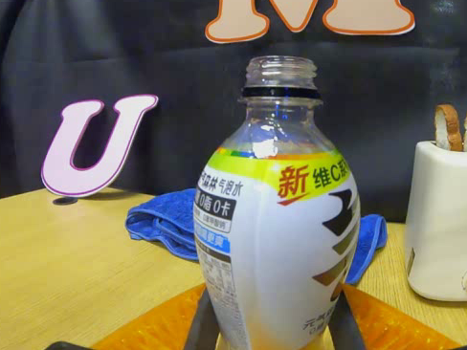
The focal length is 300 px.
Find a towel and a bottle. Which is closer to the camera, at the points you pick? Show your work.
Towel: at (159, 220), depth ~ 44.3 cm
Bottle: at (278, 206), depth ~ 10.0 cm
Comparison: 10.0 < 44.3
Answer: bottle
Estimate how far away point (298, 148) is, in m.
0.11
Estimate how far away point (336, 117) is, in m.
0.57
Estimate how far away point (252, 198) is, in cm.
10.0
